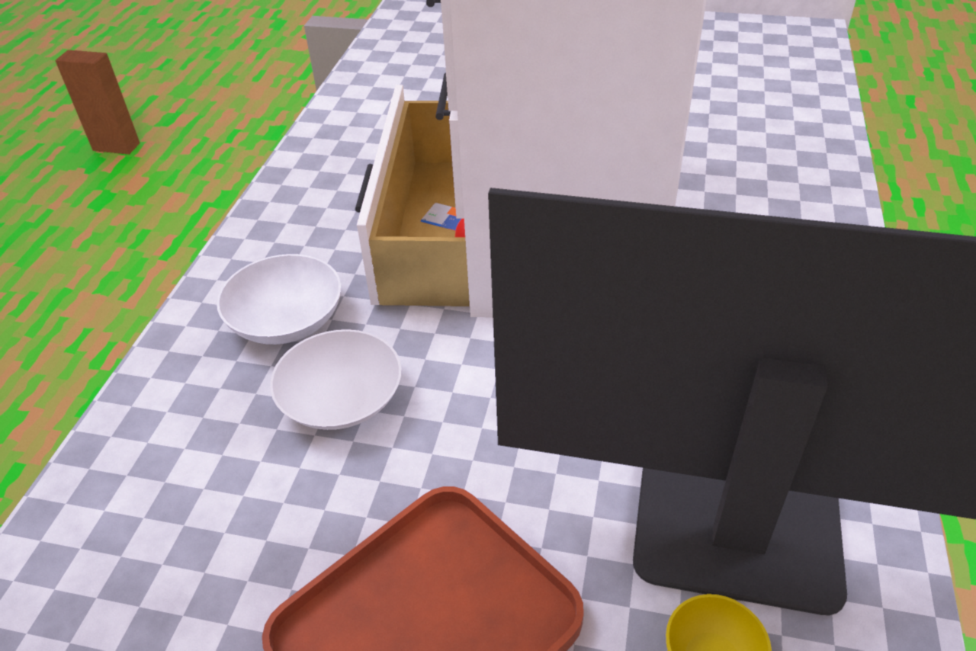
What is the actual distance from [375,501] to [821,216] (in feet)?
2.77

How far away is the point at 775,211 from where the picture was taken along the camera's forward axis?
1.35 meters

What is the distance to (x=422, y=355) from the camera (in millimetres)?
1145

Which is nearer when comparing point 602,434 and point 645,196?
point 602,434

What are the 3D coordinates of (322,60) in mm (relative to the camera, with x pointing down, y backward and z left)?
(-695, -2204, 433)

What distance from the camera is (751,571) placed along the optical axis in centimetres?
88.8

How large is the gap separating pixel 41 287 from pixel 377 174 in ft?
6.43

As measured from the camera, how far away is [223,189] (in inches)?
119.82

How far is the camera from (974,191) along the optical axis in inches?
113.73

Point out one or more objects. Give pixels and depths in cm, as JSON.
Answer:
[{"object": "monitor", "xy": [738, 377], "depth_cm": 76.6}]

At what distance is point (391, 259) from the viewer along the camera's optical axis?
114.8cm

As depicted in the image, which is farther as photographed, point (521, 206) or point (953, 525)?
point (953, 525)

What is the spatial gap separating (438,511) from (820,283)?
49.8cm

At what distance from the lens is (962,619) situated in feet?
5.90

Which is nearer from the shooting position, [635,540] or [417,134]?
[635,540]

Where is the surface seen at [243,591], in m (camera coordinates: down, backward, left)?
(0.285, -0.901, 0.262)

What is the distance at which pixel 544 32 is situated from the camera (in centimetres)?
89.6

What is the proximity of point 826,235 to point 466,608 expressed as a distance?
0.52 metres
